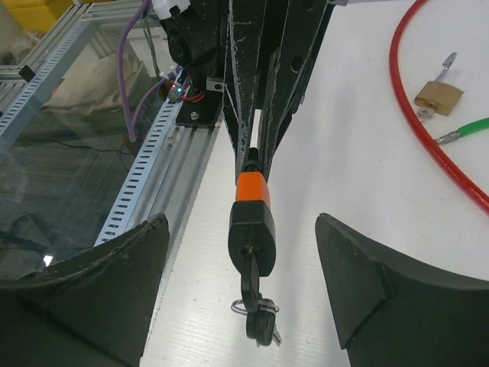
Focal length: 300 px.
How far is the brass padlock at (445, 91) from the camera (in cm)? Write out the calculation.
Real size: about 4.5 cm
Opposite edges: (433, 81), (458, 101)
Apparent size = sqrt((458 - 433)^2 + (101 - 81)^2) = 32 px
Depth = focal length * real size / apparent size = 300 * 4.5 / 32 = 42.2 cm
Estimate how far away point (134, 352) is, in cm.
10.6
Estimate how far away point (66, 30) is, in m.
0.772
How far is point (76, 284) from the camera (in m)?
0.070
